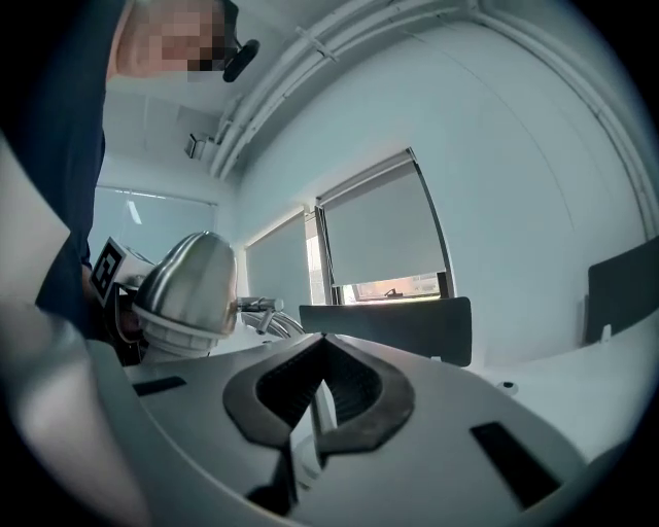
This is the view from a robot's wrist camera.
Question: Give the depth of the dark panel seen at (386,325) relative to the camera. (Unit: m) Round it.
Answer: Depth: 0.55 m.

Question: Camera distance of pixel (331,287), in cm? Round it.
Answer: About 108 cm from the camera.

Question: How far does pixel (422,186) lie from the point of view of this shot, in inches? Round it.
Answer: Pixel (422,186) sits about 28 in away.

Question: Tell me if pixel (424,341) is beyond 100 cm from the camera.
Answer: no

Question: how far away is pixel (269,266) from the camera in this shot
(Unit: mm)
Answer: About 1535 mm from the camera.

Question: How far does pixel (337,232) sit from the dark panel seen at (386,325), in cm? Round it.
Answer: Roughly 70 cm in a straight line.

